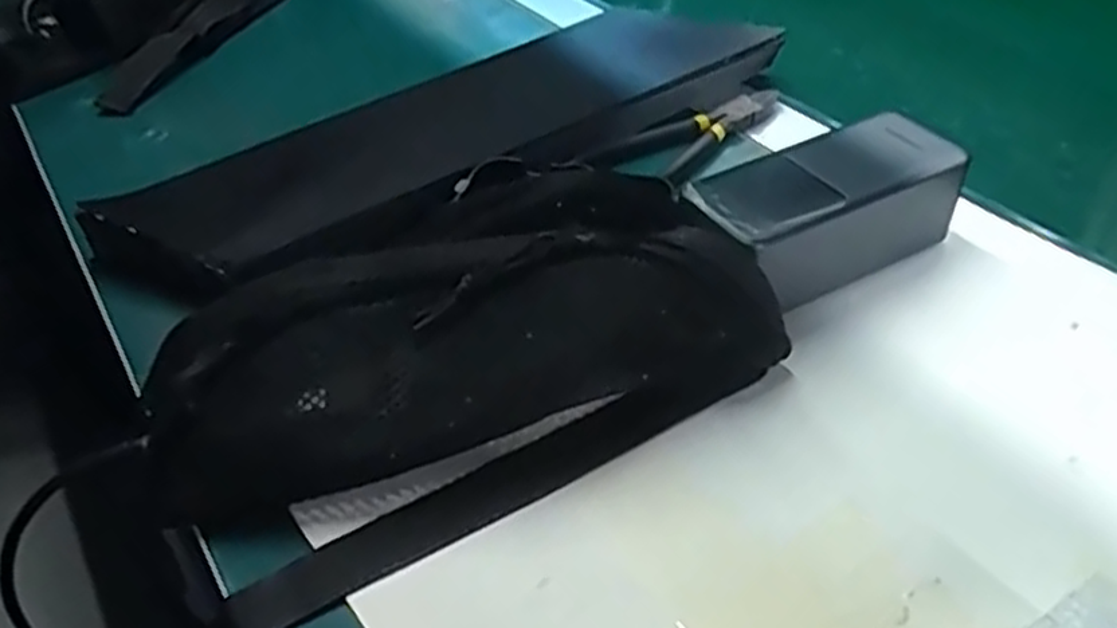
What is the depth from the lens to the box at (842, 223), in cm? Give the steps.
Edge pixels: (739, 240), (968, 155)
Actual size across the line of sight ≈ 11.1 cm
Size in pixels = √((968 - 739)² + (240 - 155)²) = 244 px
Focal length ≈ 870 px
Distance = focal length × actual size / size in pixels = 870 × 11.1 / 244 = 39.6 cm
